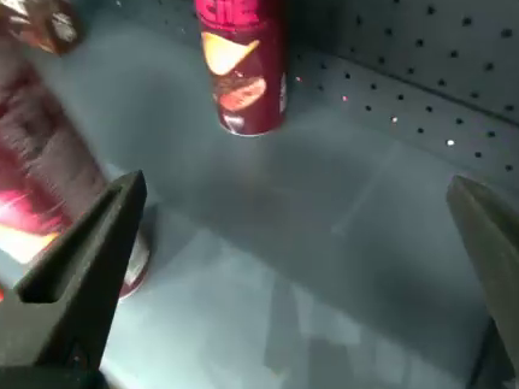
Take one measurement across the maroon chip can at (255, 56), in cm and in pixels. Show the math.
Physical size ≈ 5.8 cm
Endpoints: (206, 59), (283, 55)
Apparent size = √((283 − 206)² + (59 − 55)²) = 77 px
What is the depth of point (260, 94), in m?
0.317
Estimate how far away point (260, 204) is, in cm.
32.4
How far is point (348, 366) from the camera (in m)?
0.252
